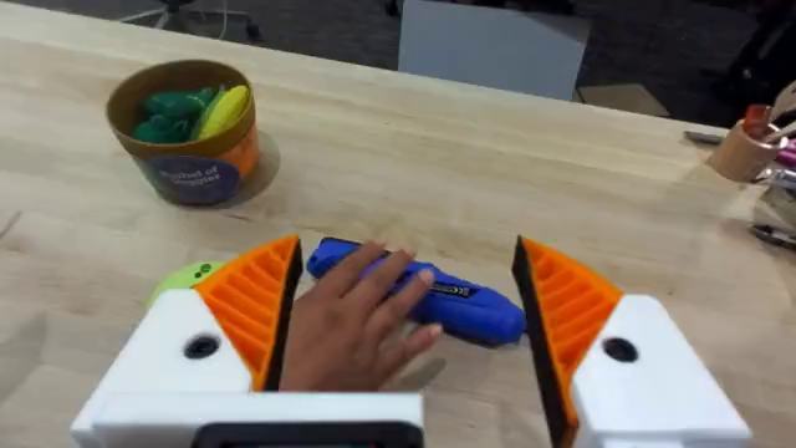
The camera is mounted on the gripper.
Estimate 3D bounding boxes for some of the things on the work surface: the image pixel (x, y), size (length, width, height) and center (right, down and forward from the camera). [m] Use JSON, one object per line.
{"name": "brown toy bucket", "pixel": [212, 171], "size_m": [0.142, 0.142, 0.101], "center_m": [-0.231, -0.100, 0.518]}

